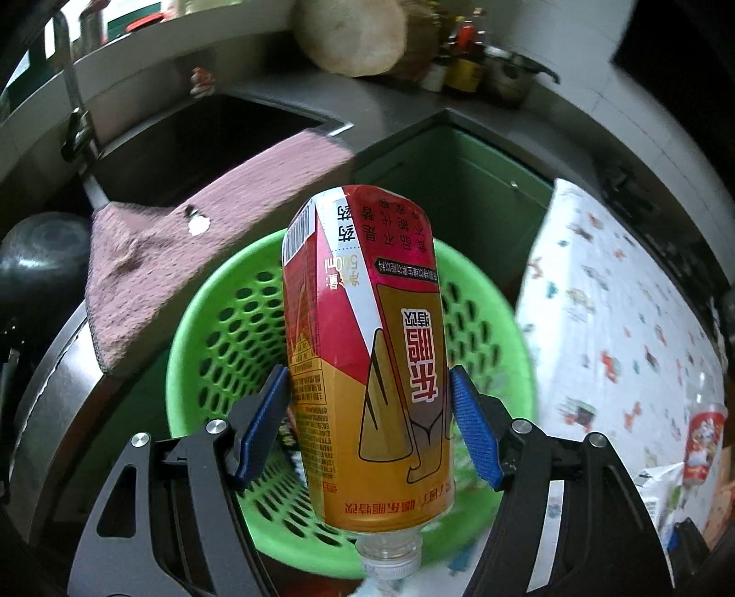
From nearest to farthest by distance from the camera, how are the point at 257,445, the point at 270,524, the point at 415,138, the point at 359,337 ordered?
the point at 257,445 < the point at 359,337 < the point at 270,524 < the point at 415,138

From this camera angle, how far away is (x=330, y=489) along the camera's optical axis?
0.275ft

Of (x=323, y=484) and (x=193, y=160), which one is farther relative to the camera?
(x=193, y=160)

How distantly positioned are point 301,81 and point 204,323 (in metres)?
0.614

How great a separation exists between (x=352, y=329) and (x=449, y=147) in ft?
2.186

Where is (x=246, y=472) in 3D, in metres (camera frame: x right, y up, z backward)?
(-0.034, -0.049, -0.062)

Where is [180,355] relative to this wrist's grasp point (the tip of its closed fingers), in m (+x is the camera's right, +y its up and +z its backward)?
(-0.127, -0.005, -0.026)

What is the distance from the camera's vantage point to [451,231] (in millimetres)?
782

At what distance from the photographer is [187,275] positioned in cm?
21.7

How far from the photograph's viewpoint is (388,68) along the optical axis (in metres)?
0.482

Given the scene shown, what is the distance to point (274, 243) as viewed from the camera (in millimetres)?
218

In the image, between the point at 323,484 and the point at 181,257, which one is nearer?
the point at 323,484

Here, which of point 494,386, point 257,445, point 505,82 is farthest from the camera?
point 505,82

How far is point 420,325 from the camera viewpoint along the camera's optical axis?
103mm

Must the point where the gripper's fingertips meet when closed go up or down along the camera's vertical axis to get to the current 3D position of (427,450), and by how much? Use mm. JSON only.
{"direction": "down", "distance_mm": 20}

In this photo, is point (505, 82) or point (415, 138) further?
point (505, 82)

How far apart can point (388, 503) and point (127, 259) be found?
0.972 feet

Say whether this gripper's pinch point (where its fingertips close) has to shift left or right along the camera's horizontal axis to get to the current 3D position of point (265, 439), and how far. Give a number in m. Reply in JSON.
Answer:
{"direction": "left", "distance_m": 0.034}

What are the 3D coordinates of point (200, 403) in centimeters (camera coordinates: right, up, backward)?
(-11.9, -7.5, -16.4)

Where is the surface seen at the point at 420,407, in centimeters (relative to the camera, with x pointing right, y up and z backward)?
(1.8, -3.9, -9.4)

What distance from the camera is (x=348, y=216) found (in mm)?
104

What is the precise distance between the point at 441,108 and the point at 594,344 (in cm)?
56.4

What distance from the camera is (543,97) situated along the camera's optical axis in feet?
2.282

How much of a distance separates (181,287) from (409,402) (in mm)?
221

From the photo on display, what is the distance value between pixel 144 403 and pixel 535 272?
511mm

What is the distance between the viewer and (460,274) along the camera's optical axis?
23.8 centimetres

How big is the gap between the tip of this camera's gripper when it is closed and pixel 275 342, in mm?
204
